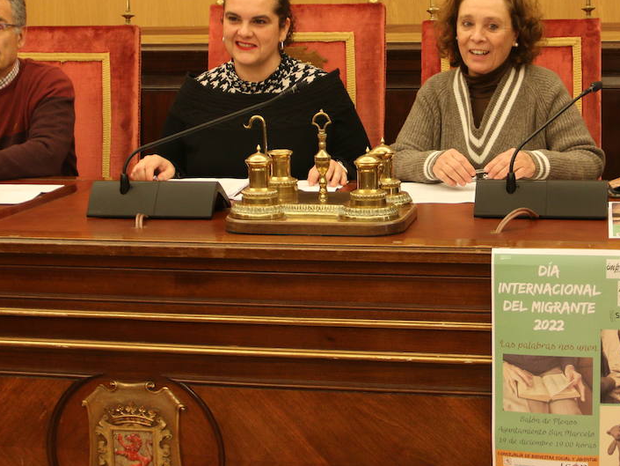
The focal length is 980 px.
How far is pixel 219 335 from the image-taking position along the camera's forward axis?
5.13 feet

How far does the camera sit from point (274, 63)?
2575 mm

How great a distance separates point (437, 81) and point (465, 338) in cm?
117

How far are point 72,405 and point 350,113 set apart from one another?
1.20 m

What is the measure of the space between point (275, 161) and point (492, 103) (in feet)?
2.89

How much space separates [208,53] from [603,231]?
1.97m

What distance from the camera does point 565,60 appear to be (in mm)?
2801

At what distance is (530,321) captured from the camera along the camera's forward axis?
1417 millimetres

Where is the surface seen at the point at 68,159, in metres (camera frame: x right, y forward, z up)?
(-0.63, 2.61, 0.19)

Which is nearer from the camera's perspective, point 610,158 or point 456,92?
point 456,92

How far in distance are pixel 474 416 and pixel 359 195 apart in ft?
1.28

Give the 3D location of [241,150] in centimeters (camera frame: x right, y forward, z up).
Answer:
(-17, 249, 21)

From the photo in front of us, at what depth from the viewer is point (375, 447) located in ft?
5.00

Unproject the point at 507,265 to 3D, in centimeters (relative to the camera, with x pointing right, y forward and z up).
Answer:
(29, 141, -5)

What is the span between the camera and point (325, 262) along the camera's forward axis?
149 centimetres

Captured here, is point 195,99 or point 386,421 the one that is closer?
point 386,421

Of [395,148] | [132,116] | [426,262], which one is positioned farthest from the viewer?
[132,116]

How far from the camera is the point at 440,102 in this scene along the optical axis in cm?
247

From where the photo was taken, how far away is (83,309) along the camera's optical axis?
1.61 meters

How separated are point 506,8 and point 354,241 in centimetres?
112

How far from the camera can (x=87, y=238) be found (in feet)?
5.20

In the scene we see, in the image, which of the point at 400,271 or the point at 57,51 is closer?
the point at 400,271

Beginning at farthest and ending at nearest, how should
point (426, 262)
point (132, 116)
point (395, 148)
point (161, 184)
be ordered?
point (132, 116) → point (395, 148) → point (161, 184) → point (426, 262)
